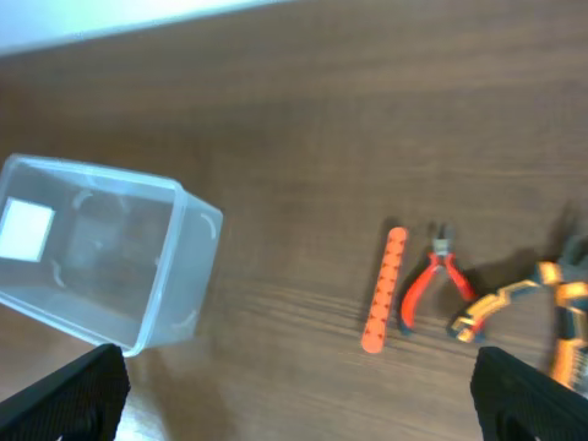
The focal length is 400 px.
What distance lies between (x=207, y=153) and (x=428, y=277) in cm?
32.0

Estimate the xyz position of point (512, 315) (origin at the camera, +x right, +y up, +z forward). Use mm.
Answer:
(194, -84, 351)

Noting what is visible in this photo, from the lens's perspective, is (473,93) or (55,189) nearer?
(473,93)

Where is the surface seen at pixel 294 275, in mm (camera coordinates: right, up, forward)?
(1, -61, 443)

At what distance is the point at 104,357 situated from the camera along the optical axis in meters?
0.086

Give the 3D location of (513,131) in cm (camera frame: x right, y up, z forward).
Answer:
(21.3, 8.6, 38.2)

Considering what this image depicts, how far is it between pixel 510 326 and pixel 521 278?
0.143ft

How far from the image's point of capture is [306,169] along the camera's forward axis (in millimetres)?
464

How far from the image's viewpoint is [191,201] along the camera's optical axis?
1.387 ft

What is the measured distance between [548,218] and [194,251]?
35.1 cm

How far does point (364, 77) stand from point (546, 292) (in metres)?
0.291

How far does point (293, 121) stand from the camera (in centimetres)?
48.6

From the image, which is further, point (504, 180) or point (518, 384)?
point (504, 180)

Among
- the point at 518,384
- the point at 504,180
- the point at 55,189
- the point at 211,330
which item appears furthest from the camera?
the point at 55,189

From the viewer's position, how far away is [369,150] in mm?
439

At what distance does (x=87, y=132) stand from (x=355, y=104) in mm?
444

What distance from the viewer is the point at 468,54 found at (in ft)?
1.364

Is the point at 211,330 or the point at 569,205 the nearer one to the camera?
the point at 569,205

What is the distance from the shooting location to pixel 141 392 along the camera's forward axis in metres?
0.493

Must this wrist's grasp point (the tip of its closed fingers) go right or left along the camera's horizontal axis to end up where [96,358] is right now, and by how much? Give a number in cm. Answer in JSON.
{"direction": "left", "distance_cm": 4.2}

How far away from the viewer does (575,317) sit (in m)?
0.323

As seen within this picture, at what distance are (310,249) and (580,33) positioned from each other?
33.9cm

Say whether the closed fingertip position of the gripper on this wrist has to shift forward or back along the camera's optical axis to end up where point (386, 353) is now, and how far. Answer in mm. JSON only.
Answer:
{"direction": "forward", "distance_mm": 292}

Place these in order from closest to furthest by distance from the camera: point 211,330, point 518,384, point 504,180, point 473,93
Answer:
point 518,384
point 504,180
point 473,93
point 211,330

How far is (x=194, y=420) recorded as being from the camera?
0.456m

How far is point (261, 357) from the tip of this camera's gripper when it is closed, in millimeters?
364

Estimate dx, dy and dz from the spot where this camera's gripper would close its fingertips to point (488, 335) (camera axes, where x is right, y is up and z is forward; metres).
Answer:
(0.174, -0.069, 0.260)
